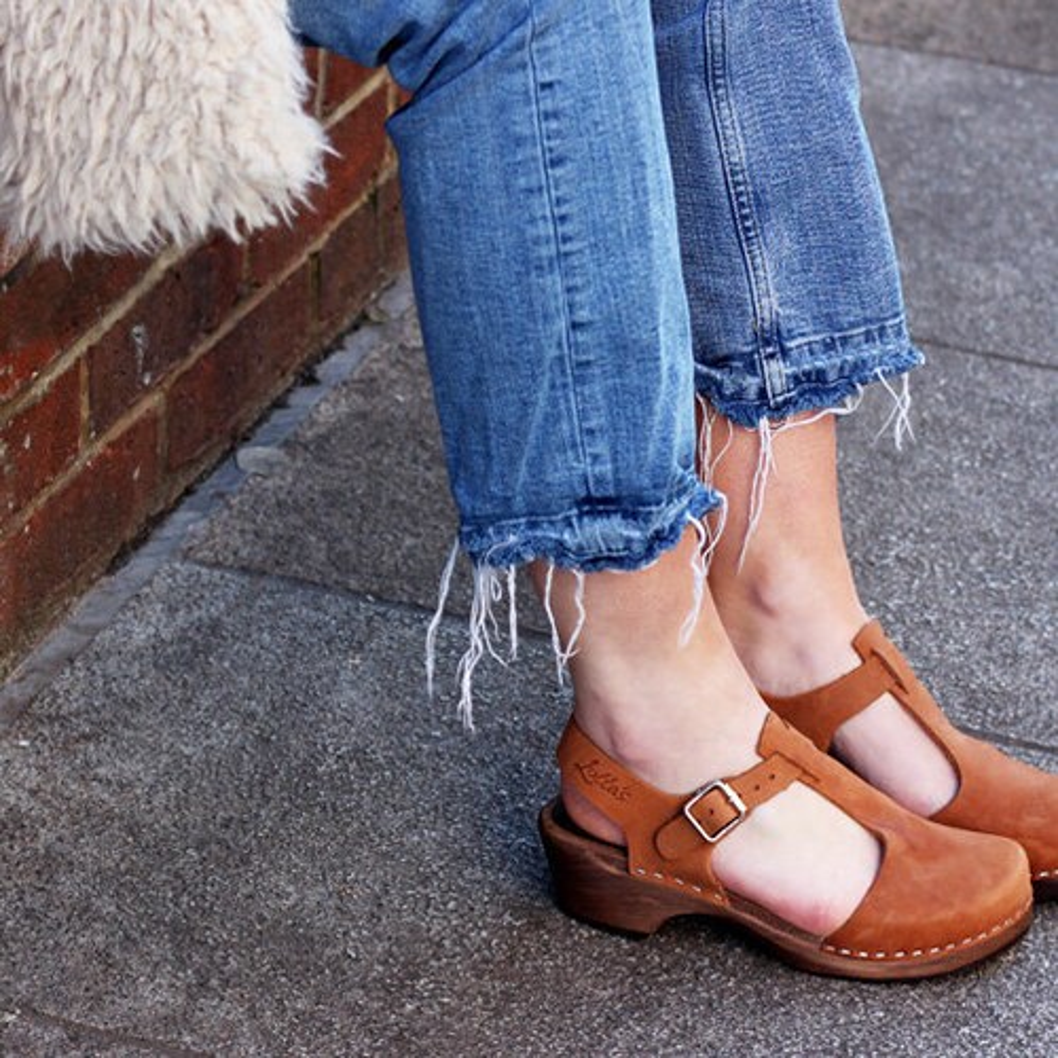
[request] how long is the brown leather clog at (684, 830) actually, not in the image
(Unit: m)
[reply] Approx. 0.23 meters
[request] What gripper opening do I need for the brown leather clog at (684, 830), in m?
[reply] Approx. 0.10 meters
[request] With the gripper opened to 0.01 meters, will the metal buckle fit between the fingers? Write 1 for yes and 0 for no.
[reply] 0
[request] Seen from the camera, which is farther off, the red brick at (240, 371) or the brown leather clog at (684, 830)?
[reply] The red brick
[request] What is the distance between the brown leather clog at (684, 830) and the red brick at (240, 371), measured point to point, in m?
[reply] Approx. 0.55 meters
